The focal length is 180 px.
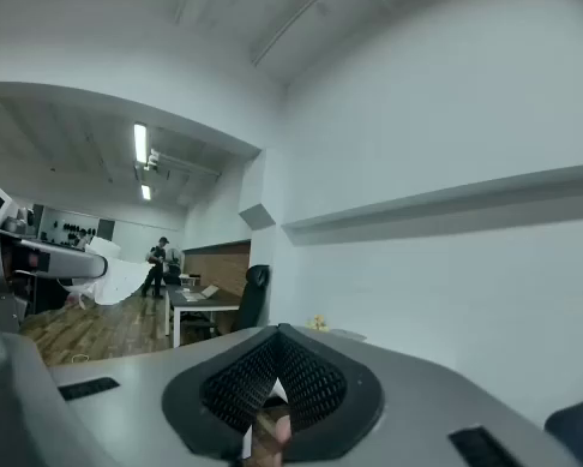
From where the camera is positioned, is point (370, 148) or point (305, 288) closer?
point (370, 148)

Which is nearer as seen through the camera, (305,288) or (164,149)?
(305,288)

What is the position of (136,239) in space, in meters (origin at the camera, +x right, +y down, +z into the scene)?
(-4.893, 0.167, 4.594)

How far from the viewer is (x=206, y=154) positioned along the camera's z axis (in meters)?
3.014

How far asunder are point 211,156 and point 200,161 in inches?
13.05

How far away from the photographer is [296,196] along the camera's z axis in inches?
50.35

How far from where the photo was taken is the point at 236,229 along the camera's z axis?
2.097 meters

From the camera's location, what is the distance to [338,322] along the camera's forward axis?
1015 mm

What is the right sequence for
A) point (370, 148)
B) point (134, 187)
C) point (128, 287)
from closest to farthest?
point (128, 287)
point (370, 148)
point (134, 187)

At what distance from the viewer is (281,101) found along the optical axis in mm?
1683

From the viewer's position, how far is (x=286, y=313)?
4.292 ft

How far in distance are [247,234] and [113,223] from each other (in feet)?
18.401

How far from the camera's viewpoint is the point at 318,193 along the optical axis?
112.0cm

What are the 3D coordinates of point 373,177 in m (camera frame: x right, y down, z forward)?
(0.407, -0.278, 0.845)

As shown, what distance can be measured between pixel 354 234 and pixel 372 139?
0.539 m

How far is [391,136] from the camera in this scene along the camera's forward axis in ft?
2.595

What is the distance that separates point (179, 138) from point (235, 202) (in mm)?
1698

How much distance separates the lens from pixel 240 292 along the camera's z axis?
6.746 feet

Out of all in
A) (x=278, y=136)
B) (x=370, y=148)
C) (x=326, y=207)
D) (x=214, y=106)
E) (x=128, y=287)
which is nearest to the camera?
(x=128, y=287)

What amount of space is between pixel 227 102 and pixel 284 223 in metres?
1.144

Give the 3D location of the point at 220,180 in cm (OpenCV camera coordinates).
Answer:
(-127.9, -96.4, 306.4)

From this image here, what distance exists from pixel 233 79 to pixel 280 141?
29.37 inches

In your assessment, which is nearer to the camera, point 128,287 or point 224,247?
point 128,287
